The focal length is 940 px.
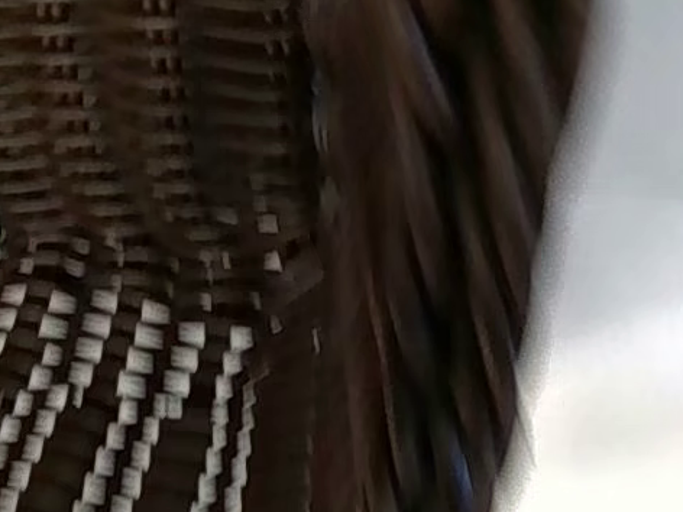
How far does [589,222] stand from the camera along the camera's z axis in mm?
291

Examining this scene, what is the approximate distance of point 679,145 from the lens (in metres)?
0.27

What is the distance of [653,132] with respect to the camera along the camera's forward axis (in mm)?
271

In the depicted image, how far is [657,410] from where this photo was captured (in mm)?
324

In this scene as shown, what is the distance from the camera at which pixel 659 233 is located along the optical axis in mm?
289
